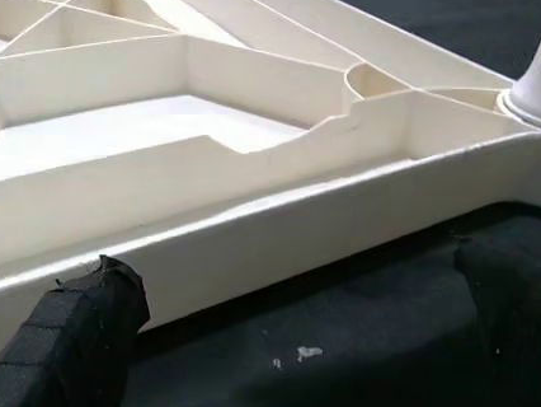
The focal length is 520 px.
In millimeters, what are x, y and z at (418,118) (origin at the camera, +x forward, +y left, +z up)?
(208, -60, 34)

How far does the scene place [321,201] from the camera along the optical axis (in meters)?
0.154

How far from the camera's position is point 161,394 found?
152 millimetres

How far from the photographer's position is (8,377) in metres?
0.063

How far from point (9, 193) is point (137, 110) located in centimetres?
11.3

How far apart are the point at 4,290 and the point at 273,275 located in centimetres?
7.8

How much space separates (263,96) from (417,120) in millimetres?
75

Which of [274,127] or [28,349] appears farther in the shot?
[274,127]

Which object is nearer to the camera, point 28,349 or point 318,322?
point 28,349

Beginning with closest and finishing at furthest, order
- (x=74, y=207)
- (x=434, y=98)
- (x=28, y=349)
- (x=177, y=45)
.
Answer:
(x=28, y=349)
(x=74, y=207)
(x=434, y=98)
(x=177, y=45)

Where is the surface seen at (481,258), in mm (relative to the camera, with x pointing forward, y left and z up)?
(98, -41, -11)

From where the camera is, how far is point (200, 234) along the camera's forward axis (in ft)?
0.432

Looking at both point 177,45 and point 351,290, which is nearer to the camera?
point 351,290

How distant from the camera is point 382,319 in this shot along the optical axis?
17.5 centimetres

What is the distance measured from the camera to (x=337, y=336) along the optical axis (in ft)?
0.557

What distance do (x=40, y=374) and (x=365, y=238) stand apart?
131mm

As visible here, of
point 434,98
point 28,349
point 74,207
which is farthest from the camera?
point 434,98

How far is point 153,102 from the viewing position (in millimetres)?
255

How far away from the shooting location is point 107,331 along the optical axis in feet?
0.277

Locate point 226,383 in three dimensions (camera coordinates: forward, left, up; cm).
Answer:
(15.6, 1.3, -5.5)

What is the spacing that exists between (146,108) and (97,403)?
0.190m

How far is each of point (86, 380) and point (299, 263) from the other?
0.326 ft

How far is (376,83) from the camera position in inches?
9.11
